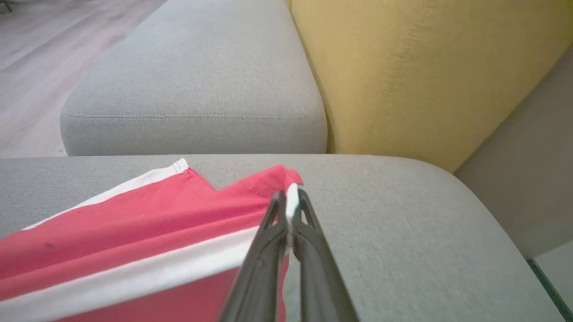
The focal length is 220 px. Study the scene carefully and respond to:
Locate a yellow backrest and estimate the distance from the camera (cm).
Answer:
(425,67), 32.1 cm

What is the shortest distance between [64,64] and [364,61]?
1.636m

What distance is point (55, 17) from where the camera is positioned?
5.395 feet

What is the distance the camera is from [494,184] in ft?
1.518

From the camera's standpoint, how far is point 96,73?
0.455 meters

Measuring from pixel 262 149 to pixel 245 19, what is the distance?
21.55 inches

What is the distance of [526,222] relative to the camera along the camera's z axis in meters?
0.412

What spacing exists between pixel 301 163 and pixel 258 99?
0.672 ft

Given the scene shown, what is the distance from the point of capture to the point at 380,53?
0.351 m

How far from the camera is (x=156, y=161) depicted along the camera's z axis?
292 mm

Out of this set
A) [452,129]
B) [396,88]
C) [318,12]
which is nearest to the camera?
[396,88]

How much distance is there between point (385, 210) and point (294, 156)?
0.148m

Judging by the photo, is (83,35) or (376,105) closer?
(376,105)

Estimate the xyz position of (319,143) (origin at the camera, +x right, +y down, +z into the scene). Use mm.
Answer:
(73, -81, 500)

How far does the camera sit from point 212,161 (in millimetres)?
302

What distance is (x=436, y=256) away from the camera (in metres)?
0.233

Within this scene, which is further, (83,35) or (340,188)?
(83,35)

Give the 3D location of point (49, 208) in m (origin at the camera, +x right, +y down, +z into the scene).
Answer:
(-0.252, 0.031, 0.223)
